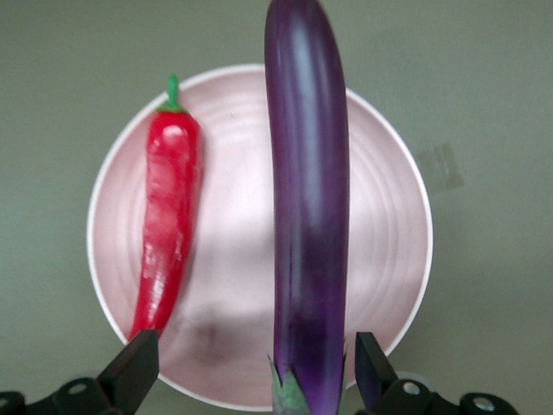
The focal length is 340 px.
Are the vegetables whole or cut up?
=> Whole and uncut
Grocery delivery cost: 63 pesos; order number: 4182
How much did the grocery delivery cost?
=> The grocery delivery cost 63 pesos.
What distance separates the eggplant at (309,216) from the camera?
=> approx. 160 mm
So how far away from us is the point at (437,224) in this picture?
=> approx. 211 mm
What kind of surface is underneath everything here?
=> A plain grey-green surface
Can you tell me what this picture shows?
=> A red chili pepper and a long purple eggplant lie over a pale pink plate, with two black gripper fingers at the bottom of the view.
